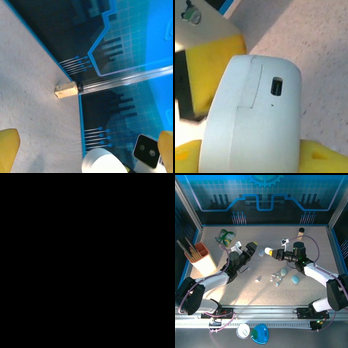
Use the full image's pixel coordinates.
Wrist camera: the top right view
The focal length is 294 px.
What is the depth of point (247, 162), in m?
0.071
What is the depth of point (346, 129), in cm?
30.9
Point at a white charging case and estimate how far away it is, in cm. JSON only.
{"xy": [249, 144], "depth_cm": 7.3}
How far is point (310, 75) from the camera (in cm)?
39.0
